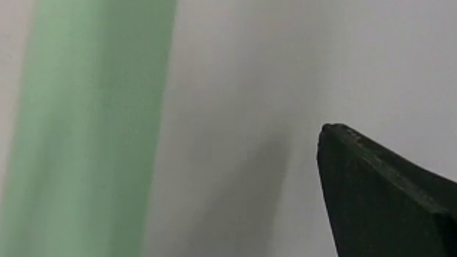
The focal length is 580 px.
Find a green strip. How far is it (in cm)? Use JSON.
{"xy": [91, 81], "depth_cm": 23.7}
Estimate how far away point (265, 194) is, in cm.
24.0
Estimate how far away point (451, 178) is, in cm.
24.1
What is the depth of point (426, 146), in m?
0.240
